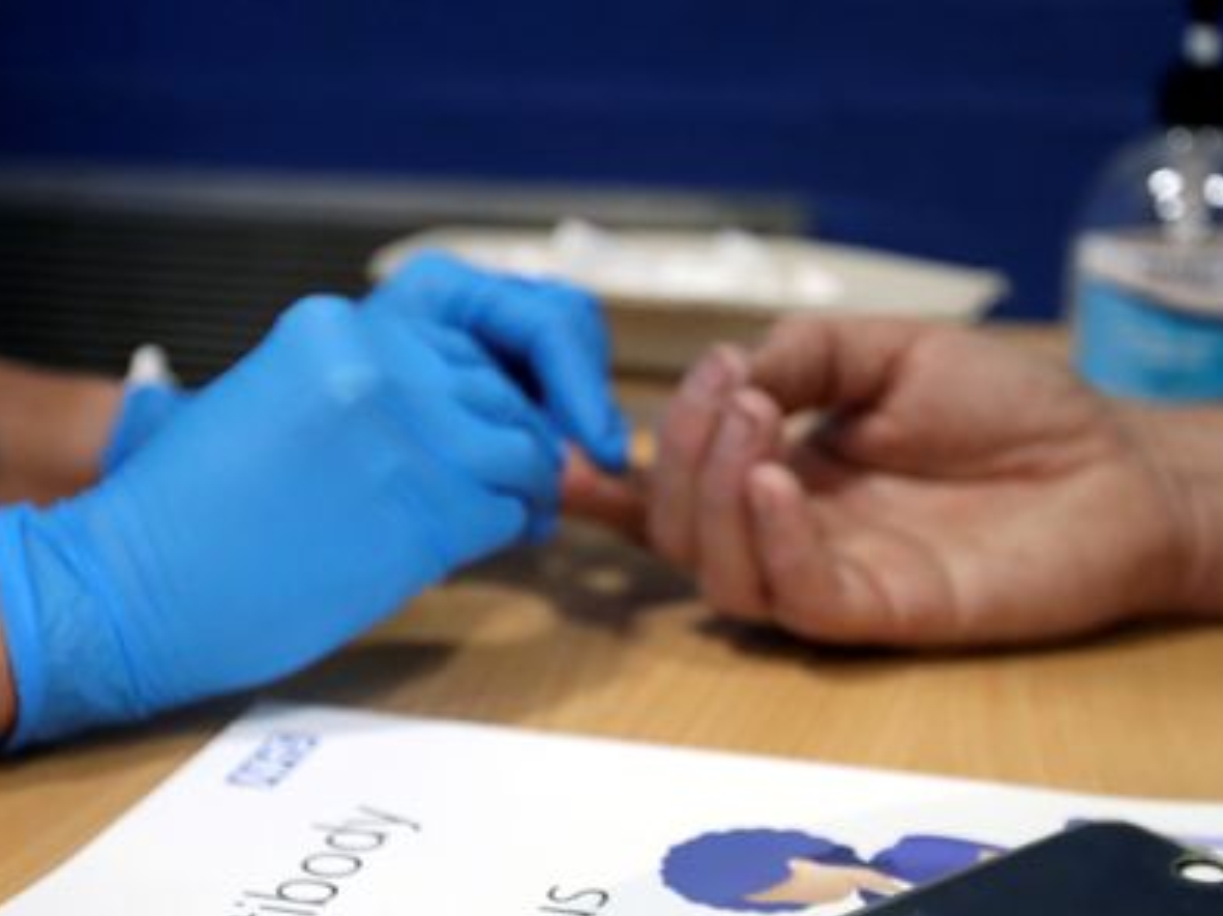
[request] which of the metal grille located at column 178, row 253 and the surface at column 973, row 548 does the camera see from farther away
[reply] the metal grille located at column 178, row 253
[request] Say the depth of the blue latex glove located at column 268, row 516. No need to be exact.
[reply] 28 in
[request] Give me the depth of the surface at column 290, row 585. No need to be exact.
[reply] 28 in
[request] Find how much deeper the surface at column 457, row 116 is than the surface at column 17, row 563 in this image. No need to be exact.
[reply] 36 in
